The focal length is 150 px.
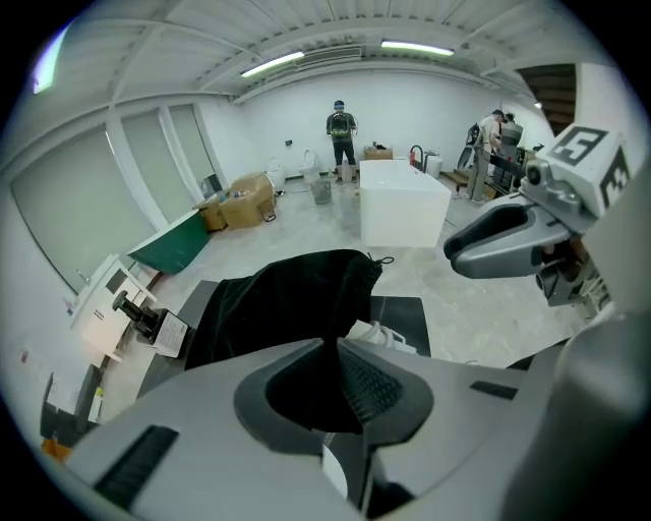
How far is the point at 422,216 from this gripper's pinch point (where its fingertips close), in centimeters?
144.5

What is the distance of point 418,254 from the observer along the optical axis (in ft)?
4.362

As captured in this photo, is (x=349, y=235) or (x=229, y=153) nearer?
(x=349, y=235)

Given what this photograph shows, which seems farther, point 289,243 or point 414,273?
point 289,243

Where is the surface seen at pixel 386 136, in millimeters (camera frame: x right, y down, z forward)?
(1339, -2951, 2871)

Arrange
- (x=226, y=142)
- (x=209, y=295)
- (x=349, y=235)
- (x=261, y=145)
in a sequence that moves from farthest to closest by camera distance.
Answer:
(x=261, y=145) > (x=226, y=142) > (x=349, y=235) > (x=209, y=295)

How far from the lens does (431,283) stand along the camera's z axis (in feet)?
3.573

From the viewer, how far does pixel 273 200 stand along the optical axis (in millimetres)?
2505

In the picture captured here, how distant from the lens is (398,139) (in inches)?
112.39

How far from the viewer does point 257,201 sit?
7.054 feet

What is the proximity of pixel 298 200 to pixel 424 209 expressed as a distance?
217.0 cm

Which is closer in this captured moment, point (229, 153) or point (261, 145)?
point (229, 153)

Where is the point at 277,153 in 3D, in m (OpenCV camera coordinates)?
(-1.387, -2.979, 3.528)

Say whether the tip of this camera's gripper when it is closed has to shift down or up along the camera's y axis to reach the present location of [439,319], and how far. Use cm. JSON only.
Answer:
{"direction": "down", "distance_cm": 32.6}

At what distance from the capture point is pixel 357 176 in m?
3.219

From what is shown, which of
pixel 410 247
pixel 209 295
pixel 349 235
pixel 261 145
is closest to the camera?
pixel 209 295

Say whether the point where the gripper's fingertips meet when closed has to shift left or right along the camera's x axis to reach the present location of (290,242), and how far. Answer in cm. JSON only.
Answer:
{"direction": "left", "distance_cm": 45.2}

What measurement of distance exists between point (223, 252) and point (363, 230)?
1.807m

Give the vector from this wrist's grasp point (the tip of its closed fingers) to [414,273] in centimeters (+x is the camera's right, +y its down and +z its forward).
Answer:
(71.1, 3.1, 108.0)

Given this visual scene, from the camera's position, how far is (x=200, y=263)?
176.5 cm

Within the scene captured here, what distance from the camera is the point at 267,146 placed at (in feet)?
11.173

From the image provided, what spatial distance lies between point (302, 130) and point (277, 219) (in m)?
2.738

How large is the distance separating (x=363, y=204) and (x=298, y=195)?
6.585ft

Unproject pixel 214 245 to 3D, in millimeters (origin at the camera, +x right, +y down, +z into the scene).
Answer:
(-1738, -265, 2019)

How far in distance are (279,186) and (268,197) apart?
1525 mm

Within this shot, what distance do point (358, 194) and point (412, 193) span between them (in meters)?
1.513

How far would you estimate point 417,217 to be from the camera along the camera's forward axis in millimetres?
1220
